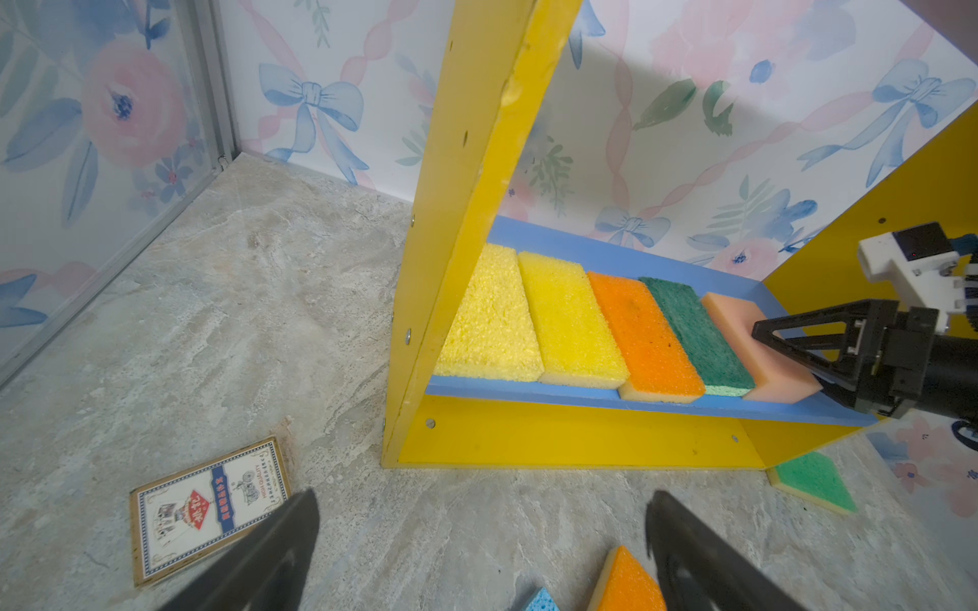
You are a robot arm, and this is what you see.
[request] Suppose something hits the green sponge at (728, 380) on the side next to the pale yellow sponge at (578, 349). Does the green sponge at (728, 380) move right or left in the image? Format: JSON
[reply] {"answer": "right"}
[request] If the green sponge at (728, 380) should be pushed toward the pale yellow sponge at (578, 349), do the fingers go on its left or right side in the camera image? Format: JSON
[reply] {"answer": "right"}
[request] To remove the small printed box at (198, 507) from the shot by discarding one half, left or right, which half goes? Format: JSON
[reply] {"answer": "left"}
